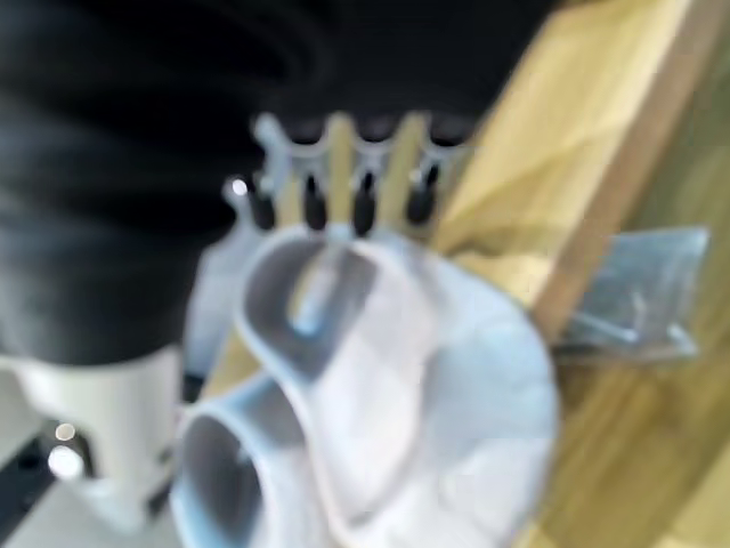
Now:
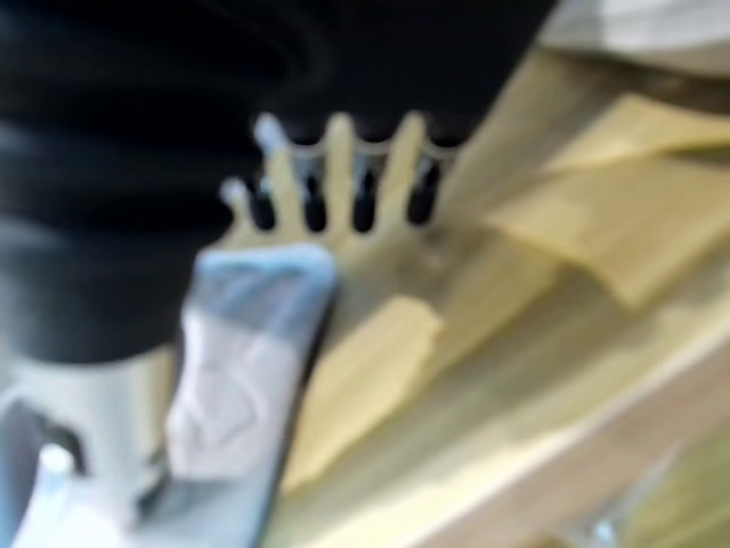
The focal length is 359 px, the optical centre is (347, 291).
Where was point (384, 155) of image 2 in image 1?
on the gripper
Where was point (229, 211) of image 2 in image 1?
on the gripper
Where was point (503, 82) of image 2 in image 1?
on the gripper
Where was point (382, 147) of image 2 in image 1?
on the gripper
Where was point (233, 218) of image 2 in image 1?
on the gripper
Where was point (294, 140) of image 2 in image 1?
on the gripper
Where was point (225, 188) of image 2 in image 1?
on the gripper
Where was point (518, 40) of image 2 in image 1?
on the gripper
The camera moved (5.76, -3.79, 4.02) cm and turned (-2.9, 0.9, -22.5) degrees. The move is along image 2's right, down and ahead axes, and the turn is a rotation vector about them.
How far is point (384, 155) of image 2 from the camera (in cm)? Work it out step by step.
Same point in image 1: it moves with the camera, so can't triangulate
Depth by eye: about 10.3 cm
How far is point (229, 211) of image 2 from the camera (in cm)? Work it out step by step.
Same point in image 1: it moves with the camera, so can't triangulate
Depth by eye: about 6.5 cm
